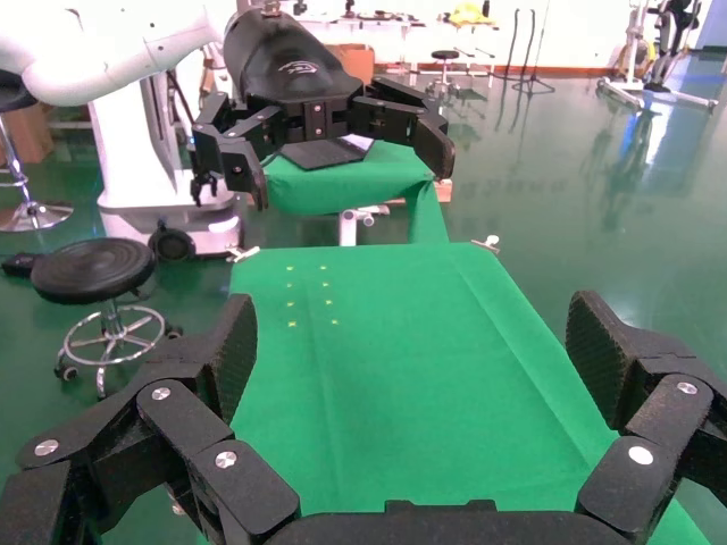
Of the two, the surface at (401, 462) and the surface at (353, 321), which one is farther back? The surface at (353, 321).
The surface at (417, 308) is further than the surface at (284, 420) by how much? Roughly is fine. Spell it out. Two hundred nine millimetres.
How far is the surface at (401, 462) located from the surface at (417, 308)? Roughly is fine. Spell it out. Three hundred eleven millimetres.
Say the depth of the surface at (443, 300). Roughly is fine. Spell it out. Eight hundred seventy-four millimetres.
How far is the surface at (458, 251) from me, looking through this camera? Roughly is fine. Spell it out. One thousand nineteen millimetres.
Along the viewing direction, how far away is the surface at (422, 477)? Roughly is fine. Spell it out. Five hundred seventy-eight millimetres.
